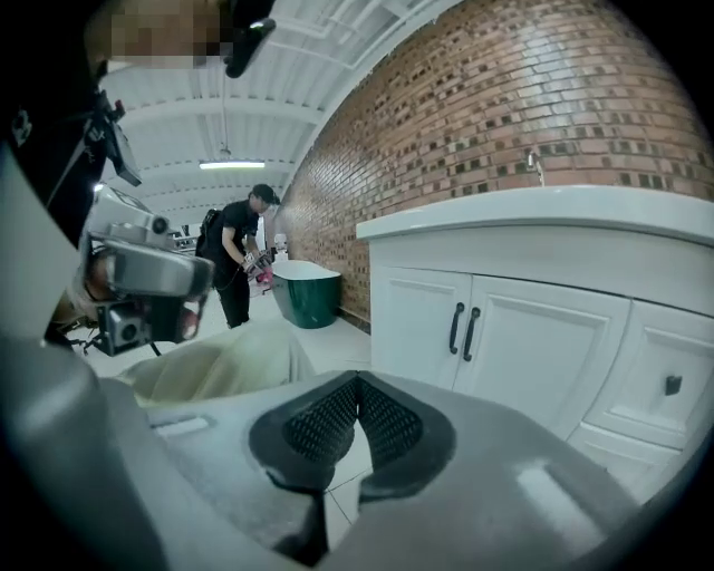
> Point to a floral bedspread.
I can't tell, because I don't see any floral bedspread.
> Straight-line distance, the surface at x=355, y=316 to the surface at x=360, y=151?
1.52 m
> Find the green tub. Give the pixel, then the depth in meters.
x=302, y=291, 1.55 m
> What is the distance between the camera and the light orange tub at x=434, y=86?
I'd need a view that shows the light orange tub, and this one doesn't.
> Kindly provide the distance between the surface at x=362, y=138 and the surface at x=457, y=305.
1.59 m
